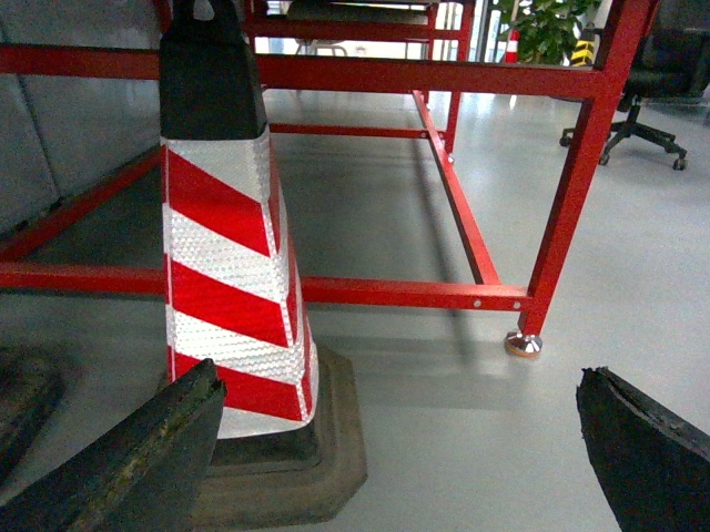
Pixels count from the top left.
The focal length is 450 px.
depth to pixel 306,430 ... 644 millimetres
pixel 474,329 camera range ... 1009 millimetres
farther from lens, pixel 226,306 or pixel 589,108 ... pixel 589,108
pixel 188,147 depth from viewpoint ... 463 millimetres
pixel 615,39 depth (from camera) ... 618 millimetres
